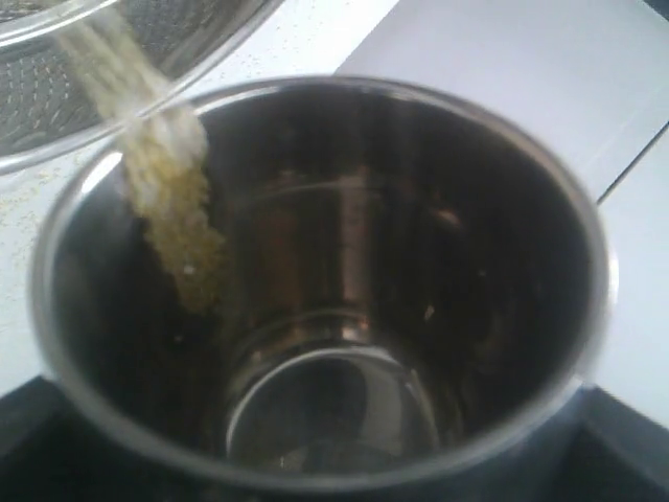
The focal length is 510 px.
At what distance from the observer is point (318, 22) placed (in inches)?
14.03

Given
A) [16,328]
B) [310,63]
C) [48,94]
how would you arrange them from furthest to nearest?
[310,63] > [16,328] > [48,94]

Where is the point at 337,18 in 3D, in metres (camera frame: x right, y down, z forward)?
(0.003, -0.153, 0.377)

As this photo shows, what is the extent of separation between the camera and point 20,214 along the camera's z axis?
0.232 m

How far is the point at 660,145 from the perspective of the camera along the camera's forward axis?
0.859 meters

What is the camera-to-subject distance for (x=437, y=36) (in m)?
0.930

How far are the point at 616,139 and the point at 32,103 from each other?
35.59 inches

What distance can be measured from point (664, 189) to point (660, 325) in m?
0.222

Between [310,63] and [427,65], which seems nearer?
[310,63]

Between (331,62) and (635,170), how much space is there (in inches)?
25.71

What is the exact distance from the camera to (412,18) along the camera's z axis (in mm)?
939

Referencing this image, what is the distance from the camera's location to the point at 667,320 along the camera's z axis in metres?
0.775

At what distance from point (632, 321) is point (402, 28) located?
2.018ft

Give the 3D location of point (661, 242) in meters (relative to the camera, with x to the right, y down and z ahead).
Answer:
(0.509, 0.022, 0.808)

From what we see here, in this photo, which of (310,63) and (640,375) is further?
(640,375)

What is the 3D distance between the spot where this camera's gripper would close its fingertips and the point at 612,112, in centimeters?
92.9

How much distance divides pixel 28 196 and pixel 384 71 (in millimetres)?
772

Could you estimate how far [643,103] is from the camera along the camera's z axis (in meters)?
0.893

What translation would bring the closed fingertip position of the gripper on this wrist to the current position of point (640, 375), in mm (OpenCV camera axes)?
(450, 185, 642)

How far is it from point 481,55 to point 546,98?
135mm

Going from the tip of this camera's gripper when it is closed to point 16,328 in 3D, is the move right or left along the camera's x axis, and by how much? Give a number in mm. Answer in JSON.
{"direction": "left", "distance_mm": 180}

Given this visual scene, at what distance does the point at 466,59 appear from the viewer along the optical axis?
91.7 cm

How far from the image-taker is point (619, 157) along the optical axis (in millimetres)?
870

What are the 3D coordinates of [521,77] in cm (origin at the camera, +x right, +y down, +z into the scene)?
(32.6, -26.1, 90.1)

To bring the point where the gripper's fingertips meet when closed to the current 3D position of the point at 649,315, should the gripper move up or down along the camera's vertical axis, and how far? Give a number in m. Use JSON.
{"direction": "down", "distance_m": 0.099}

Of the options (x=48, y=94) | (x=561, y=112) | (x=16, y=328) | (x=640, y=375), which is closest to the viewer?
(x=48, y=94)
